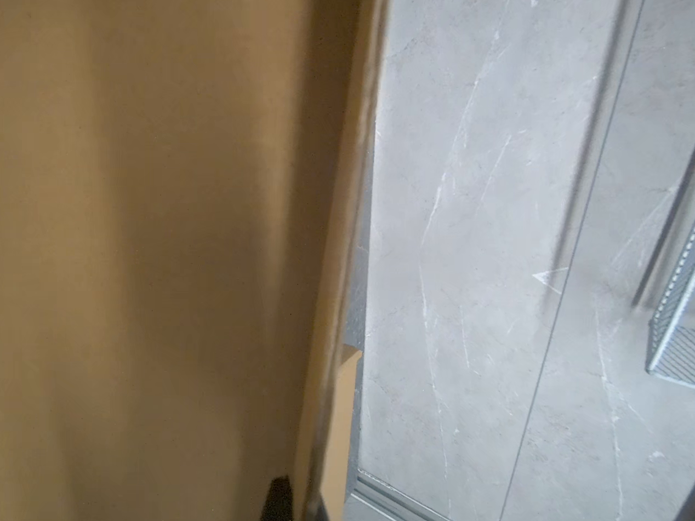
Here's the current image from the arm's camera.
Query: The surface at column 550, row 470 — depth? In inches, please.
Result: 20.5 in
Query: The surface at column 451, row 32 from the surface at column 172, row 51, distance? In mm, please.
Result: 398 mm
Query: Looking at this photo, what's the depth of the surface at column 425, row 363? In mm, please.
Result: 560 mm
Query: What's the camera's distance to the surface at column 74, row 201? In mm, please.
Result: 126 mm
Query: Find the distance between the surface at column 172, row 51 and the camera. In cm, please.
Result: 10.2 cm
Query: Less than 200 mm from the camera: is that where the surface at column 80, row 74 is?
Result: yes
